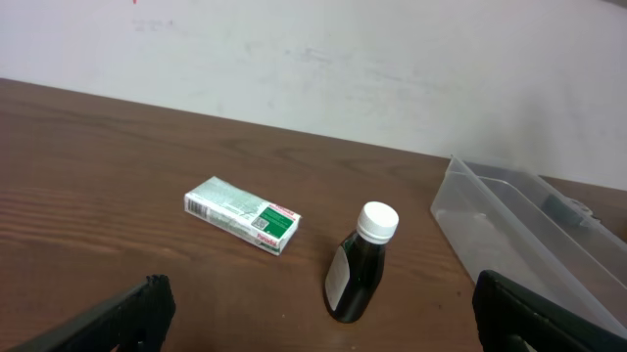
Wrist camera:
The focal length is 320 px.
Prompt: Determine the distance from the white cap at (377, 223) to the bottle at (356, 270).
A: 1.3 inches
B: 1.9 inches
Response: B

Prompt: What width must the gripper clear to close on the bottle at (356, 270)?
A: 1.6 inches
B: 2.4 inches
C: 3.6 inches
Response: A

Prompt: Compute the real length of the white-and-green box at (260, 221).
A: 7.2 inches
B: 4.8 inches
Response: B

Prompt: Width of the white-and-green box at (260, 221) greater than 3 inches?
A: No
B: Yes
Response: A

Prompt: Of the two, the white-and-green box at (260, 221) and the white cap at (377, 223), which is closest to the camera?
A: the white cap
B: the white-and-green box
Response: A

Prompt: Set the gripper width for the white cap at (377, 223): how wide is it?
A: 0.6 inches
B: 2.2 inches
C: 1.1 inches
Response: C

